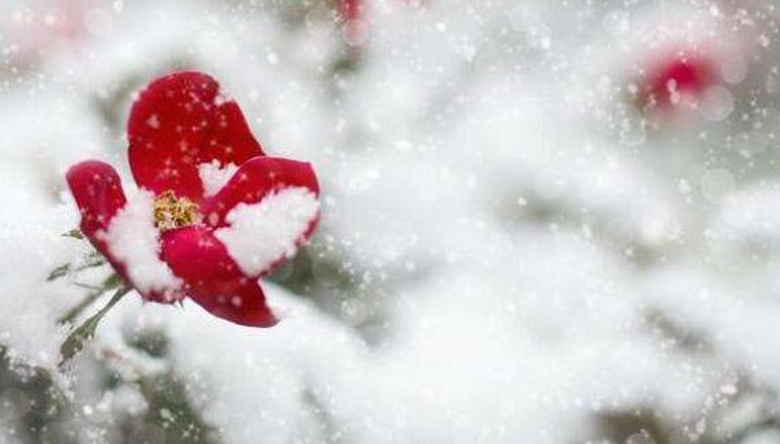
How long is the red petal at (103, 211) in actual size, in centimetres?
The object referred to as the red petal at (103, 211) is roughly 3.4 cm long.

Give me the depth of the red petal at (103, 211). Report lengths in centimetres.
In camera coordinates, the red petal at (103, 211) has a depth of 33.0 cm.

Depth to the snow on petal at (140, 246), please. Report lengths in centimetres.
The camera's distance to the snow on petal at (140, 246) comes out to 33.3 cm.

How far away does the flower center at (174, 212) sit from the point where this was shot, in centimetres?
From the viewpoint of this photo, the flower center at (174, 212) is 36.9 cm away.

